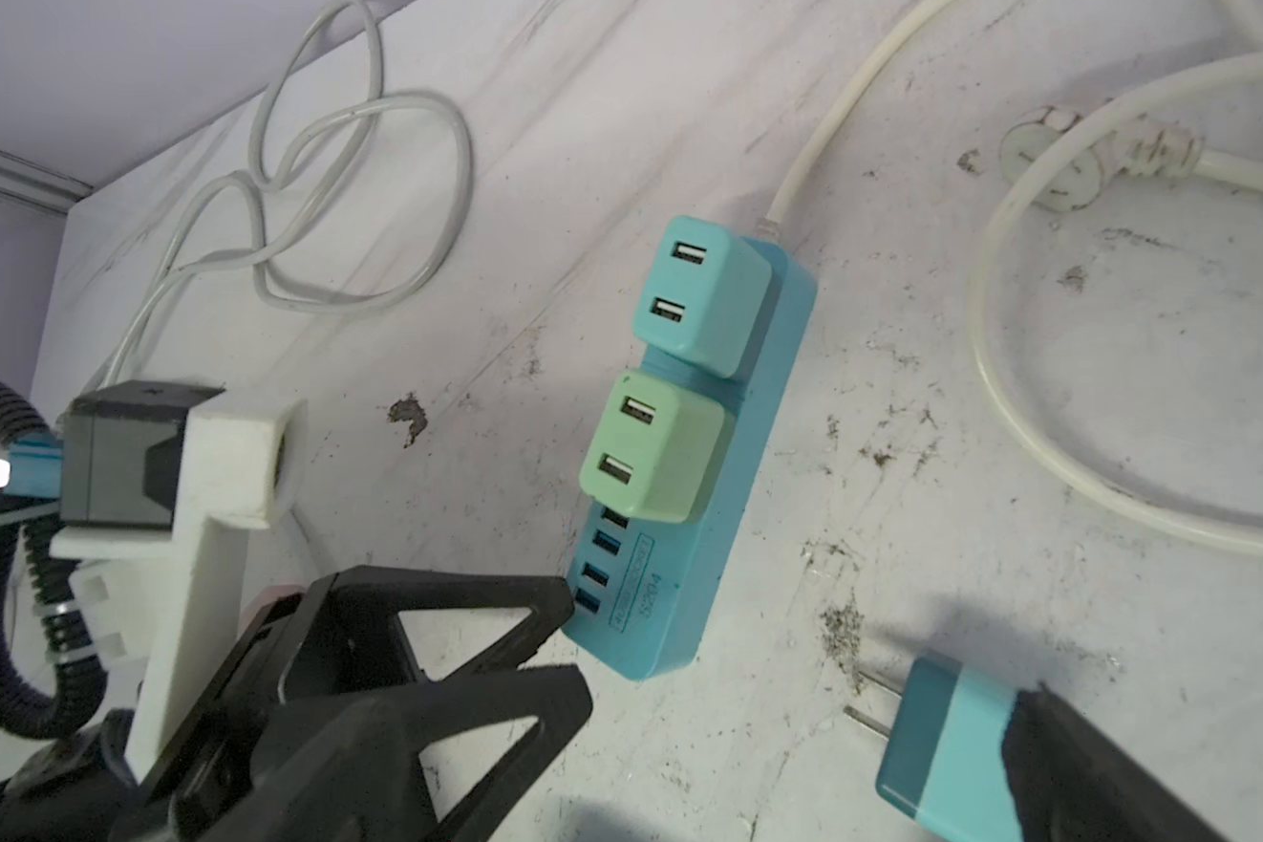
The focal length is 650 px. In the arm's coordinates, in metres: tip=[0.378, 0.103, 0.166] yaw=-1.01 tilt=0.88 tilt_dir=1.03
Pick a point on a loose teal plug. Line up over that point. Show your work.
Loose teal plug: pixel (942, 760)
Where the gripper would land: (901, 636)
Error right in the picture ≈ 0.014 m
Error up in the picture ≈ -0.029 m
Picture right, in the arm's axes = (cos(yaw), sin(yaw)) = (cos(-1.01), sin(-1.01)) = (0.532, -0.847)
Picture up, in the arm's axes = (-sin(yaw), cos(yaw)) = (0.847, 0.532)
Move = error right × picture right + error up × picture up = 0.014 × (0.532, -0.847) + (-0.029) × (0.847, 0.532) = (-0.017, -0.027) m
Goal = tip + move = (0.378, 0.103) + (-0.017, -0.027) = (0.361, 0.076) m
Distance to move = √((-0.017)² + (-0.027)²) = 0.032 m
Lined up before moving (within 0.02 m)? 0.032 ≥ 0.02, so no
